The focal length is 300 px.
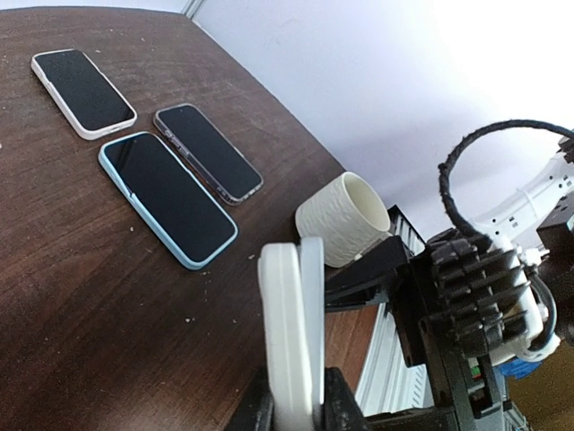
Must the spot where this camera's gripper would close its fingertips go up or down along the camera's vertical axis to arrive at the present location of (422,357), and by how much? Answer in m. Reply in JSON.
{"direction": "down", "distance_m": 0.030}

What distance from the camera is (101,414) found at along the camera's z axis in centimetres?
13.9

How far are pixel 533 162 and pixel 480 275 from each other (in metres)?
0.642

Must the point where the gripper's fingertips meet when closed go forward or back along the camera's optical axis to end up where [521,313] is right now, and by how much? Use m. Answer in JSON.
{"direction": "back", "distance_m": 0.028}

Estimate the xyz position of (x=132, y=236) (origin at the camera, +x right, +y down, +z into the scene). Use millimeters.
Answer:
(-136, 10, 228)

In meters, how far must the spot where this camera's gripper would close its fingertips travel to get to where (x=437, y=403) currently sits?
0.089

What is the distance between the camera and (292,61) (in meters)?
0.604

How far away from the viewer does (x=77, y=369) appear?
0.476 ft

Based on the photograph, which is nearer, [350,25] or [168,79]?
[168,79]

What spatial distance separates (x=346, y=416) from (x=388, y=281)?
0.116m

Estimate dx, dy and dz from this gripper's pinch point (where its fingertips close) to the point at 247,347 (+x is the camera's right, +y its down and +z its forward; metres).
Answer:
(-0.041, 0.053, 0.150)

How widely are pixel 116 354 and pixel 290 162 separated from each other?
373 mm

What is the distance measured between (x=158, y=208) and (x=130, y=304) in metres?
0.090

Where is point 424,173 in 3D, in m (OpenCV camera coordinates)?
(0.284, -0.111, 0.615)

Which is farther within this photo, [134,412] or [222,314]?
[222,314]

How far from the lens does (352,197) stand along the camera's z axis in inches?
15.67

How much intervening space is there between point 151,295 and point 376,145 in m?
0.550

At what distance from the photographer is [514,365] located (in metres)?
0.582

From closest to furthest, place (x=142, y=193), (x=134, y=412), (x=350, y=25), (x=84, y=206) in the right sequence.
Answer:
1. (x=134, y=412)
2. (x=84, y=206)
3. (x=142, y=193)
4. (x=350, y=25)

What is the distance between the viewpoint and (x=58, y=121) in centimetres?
22.5

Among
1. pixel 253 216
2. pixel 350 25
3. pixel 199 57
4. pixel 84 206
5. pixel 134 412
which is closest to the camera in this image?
pixel 134 412

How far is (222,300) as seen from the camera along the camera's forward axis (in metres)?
0.255

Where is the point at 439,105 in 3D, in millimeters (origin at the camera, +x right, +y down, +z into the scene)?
(293, -242, 535)

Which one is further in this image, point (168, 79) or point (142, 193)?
point (168, 79)

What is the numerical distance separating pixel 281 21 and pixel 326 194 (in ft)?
1.552

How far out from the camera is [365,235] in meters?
0.341

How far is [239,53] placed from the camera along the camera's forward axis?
0.636 m
